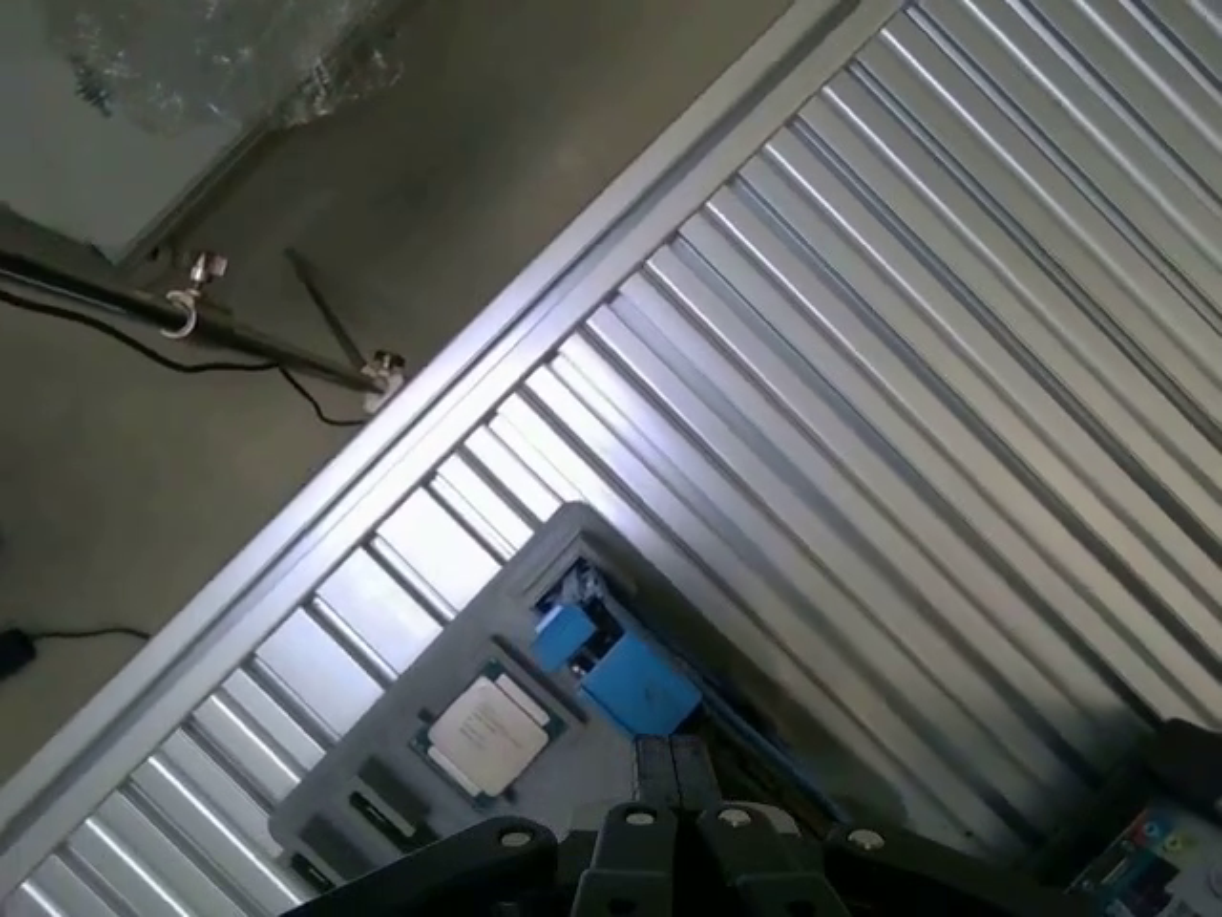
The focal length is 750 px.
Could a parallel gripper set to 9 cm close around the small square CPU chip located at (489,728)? Yep
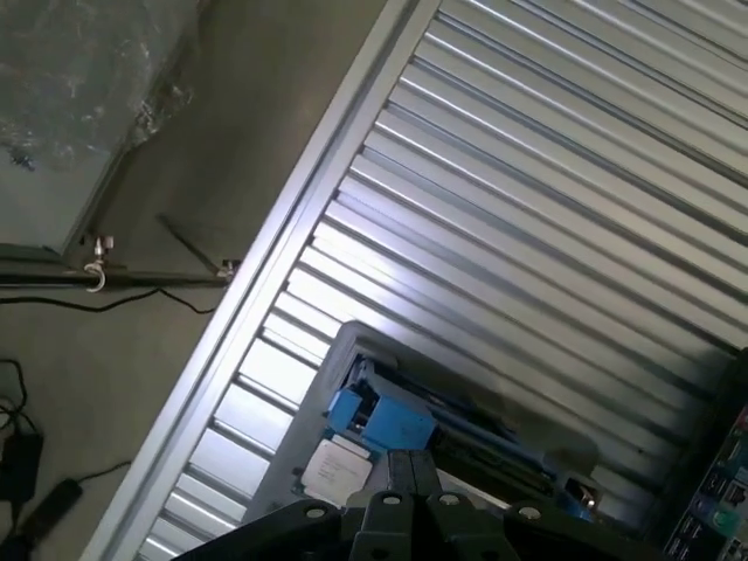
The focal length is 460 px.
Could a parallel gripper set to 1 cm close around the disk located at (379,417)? Nope
